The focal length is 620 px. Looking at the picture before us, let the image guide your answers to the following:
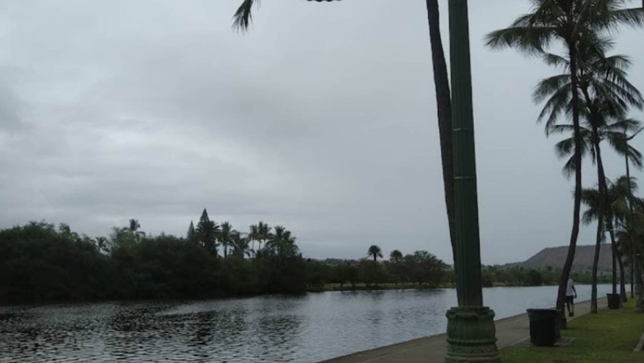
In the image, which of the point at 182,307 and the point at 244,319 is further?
the point at 182,307

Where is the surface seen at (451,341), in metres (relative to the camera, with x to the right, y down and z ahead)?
(1.11, 1.37, 5.37)

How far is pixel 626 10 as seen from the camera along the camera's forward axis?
17.8 m

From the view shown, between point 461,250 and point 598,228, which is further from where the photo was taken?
point 598,228

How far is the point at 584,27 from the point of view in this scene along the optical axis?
18967 millimetres

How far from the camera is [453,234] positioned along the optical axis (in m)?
10.8

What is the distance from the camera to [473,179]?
5237 mm

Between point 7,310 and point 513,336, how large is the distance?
161 feet

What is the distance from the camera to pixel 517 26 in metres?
18.6

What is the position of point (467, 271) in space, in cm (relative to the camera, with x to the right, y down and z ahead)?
(122, 75, 523)

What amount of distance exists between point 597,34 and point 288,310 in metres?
35.7

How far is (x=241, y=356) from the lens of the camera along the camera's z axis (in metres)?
20.9

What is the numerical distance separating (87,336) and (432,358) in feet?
67.7

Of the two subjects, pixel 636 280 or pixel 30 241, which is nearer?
pixel 636 280

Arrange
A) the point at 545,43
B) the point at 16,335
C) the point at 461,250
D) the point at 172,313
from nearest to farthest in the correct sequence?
the point at 461,250
the point at 545,43
the point at 16,335
the point at 172,313

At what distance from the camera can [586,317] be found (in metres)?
26.4

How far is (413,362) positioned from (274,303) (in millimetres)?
51636

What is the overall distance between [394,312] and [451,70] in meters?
42.1

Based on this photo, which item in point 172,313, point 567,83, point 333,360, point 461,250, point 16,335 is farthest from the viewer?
point 172,313

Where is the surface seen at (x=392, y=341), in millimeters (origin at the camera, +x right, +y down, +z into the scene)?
(2855, 6444, 25238)

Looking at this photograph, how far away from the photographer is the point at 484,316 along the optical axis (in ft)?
17.3

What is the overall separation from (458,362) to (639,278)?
30.3 m

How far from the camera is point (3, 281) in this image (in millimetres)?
70377
